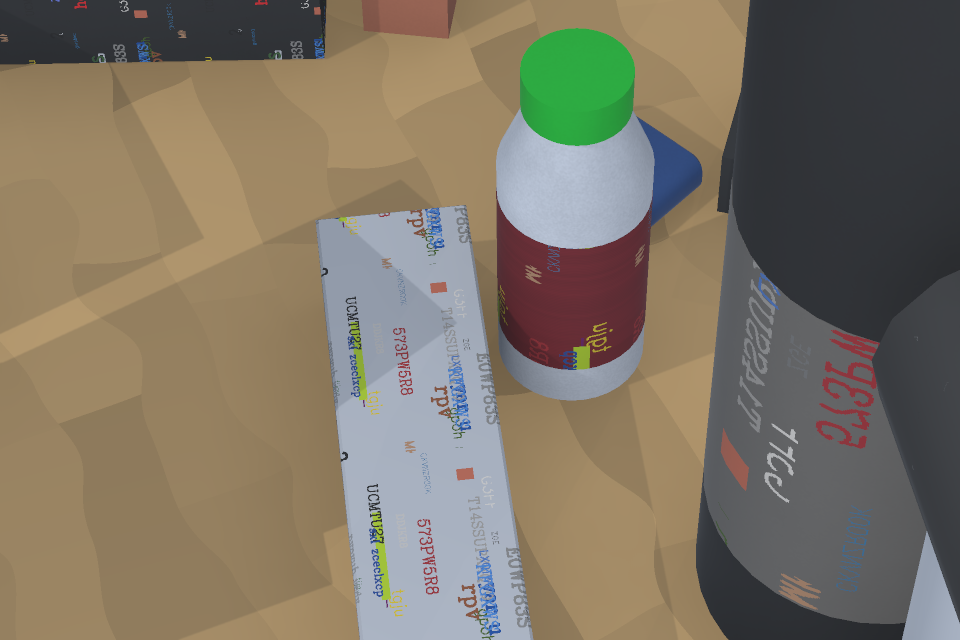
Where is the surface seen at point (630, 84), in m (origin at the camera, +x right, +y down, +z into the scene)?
(0.039, -0.061, 0.659)

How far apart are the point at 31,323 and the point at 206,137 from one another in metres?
0.088

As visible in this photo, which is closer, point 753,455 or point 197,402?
point 753,455

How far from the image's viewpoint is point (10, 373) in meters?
0.750

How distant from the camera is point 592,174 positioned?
67.0cm

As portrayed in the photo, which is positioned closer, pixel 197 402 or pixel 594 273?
pixel 594 273

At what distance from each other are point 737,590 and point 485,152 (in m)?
0.192

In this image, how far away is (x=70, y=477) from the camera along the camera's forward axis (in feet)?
2.385

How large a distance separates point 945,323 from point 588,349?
222 millimetres

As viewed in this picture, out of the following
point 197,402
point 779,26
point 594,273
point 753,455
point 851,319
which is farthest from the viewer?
point 197,402

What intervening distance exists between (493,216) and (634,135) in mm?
116

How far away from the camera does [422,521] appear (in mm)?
671

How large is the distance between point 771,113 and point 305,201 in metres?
0.280

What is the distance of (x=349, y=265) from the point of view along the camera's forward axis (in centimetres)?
72.5

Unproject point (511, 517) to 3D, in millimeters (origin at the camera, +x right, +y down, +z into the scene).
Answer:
(8, 52, 671)

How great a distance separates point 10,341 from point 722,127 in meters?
0.232

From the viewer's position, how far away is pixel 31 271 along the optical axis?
774 mm

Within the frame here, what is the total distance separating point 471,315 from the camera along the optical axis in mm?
713

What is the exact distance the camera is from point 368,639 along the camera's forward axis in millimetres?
649

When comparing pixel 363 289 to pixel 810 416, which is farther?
pixel 363 289

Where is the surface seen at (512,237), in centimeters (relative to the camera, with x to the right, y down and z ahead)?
(0.9, -2.3, 69.6)

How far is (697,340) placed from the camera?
75.4cm

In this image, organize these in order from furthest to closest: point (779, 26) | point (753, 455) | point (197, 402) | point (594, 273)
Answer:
point (197, 402)
point (594, 273)
point (753, 455)
point (779, 26)
